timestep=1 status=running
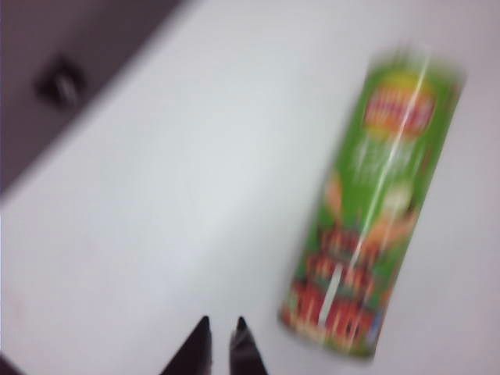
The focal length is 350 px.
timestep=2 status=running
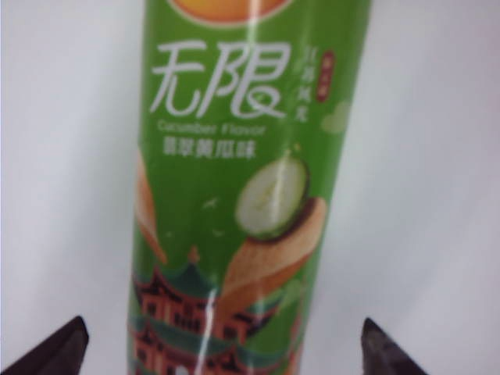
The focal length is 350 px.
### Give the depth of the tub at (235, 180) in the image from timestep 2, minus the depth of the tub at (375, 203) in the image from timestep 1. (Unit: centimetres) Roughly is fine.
-14

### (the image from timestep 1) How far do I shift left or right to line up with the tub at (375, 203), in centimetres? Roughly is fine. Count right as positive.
+8

